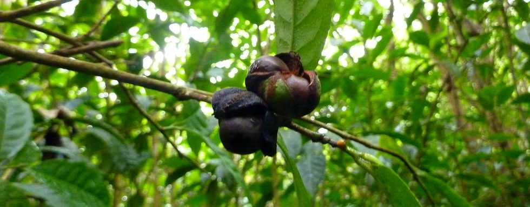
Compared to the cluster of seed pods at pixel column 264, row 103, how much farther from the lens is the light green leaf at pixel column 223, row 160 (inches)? 2.9
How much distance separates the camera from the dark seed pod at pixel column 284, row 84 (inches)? 9.4
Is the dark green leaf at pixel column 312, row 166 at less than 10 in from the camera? no
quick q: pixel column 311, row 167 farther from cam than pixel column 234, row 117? yes
